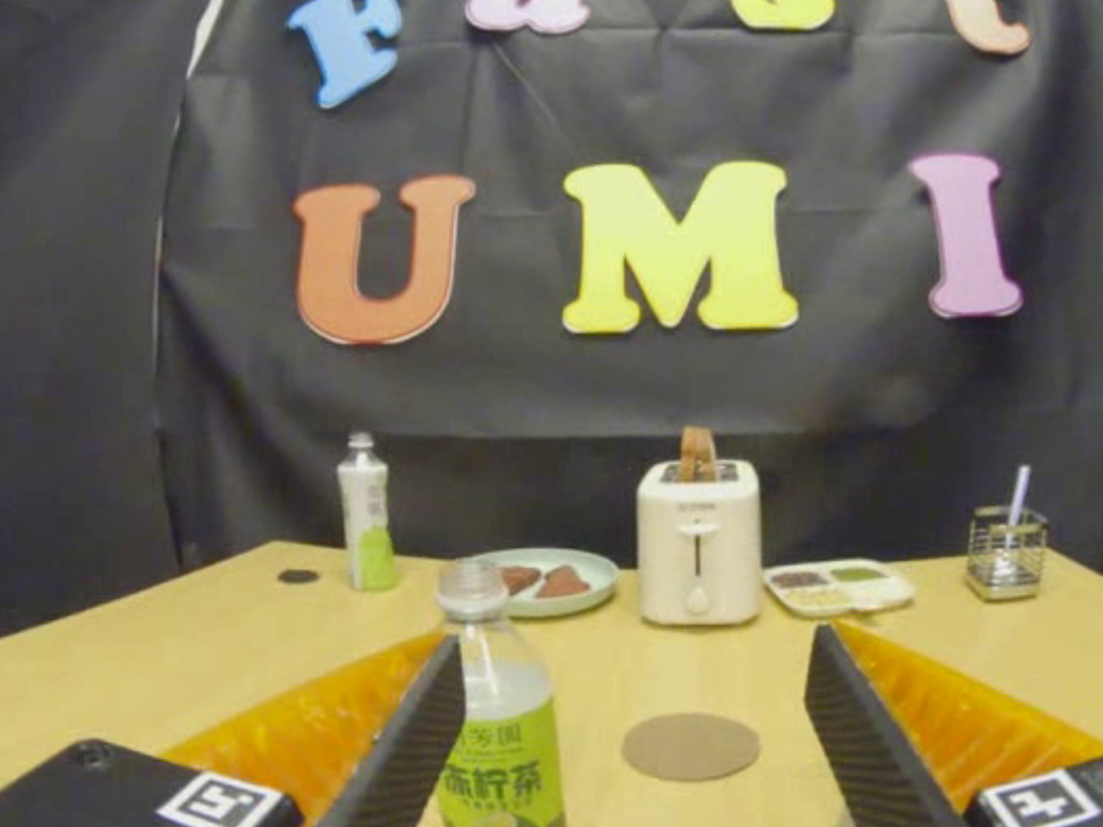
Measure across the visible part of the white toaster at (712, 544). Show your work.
Physical span ≈ 12.3 cm
Opposite edges: (637, 544), (760, 544)
Apparent span = 760 - 637 = 123 px
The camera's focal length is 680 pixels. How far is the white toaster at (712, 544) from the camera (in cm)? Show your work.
Depth = focal length * physical span / apparent span = 680 * 12.3 / 123 = 68.0 cm
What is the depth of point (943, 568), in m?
0.800
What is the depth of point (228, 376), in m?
0.975
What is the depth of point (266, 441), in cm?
97.9
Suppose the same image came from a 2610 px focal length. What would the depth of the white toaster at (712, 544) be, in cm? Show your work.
Depth = focal length * physical span / apparent span = 2610 * 12.3 / 123 = 261.0 cm
